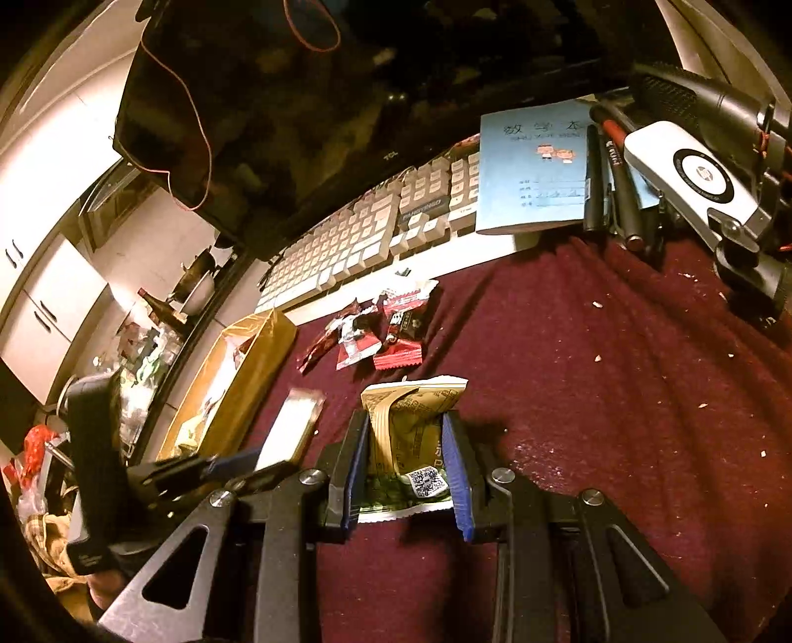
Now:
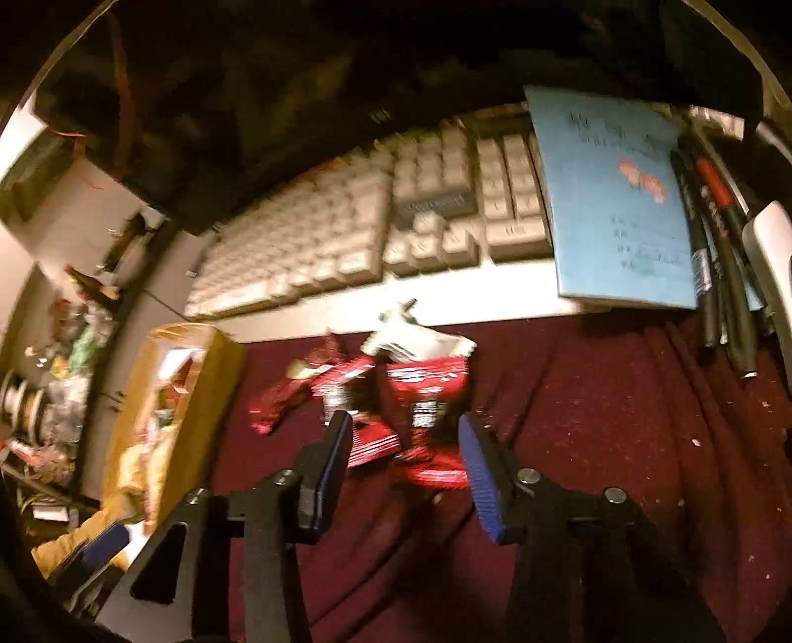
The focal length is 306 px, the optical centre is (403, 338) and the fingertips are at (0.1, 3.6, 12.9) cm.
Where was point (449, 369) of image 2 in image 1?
[419, 296]
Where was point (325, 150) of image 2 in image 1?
[358, 186]
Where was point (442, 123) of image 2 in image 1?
[434, 157]
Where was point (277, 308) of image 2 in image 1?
[323, 296]
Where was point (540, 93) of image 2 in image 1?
[490, 117]
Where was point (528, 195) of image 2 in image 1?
[477, 187]
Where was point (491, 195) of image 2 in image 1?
[455, 193]
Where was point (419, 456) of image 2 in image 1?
[389, 341]
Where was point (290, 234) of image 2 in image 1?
[333, 244]
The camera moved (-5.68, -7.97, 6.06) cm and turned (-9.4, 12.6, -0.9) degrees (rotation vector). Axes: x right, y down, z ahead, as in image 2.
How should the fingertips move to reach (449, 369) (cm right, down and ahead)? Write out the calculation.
In image 1: (419, 296)
Lens distortion: small
With the camera's turn undone = (419, 296) rotated by (9.4, -12.6, 0.9) degrees = (351, 242)
Disparity in y = 242 − 369 = -127 px
Pixels from centre = 242 − 338 = -96 px
Depth = (focal length × move down − pixels from centre × move ahead) ÷ disparity = (306 × (-7.97) − (-96) × 6.06) ÷ (-127) = (-2438.82 − (-581.76)) ÷ (-127) = -1857.06 ÷ (-127) = 14.6 cm
Right of the camera = (x − centre x) × depth ÷ focal length = (449 − 403) × 14.6 ÷ 306 = 2.2 cm
Down from the camera = (y − centre y) × depth ÷ focal length = (369 − 338) × 14.6 ÷ 306 = 1.5 cm
Offset = (right, down, depth) − fingertips = (2.2, 1.5, 14.6) − (0.1, 3.6, 12.9) = (2.1, -2.1, 1.7) cm
Is that point where the fingertips would close? no
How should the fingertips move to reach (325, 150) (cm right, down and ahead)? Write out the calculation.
In image 1: (358, 186)
Lens distortion: too large to triangulate
Estimated depth ≈ 24.5 cm
Right of the camera ≈ -7.4 cm
Down from the camera ≈ -18.0 cm
Offset = (right, down, depth) − fingertips = (-7.4, -18.0, 24.5) − (0.1, 3.6, 12.9) = (-7.5, -21.6, 11.6) cm
Is that point where the fingertips would close? no
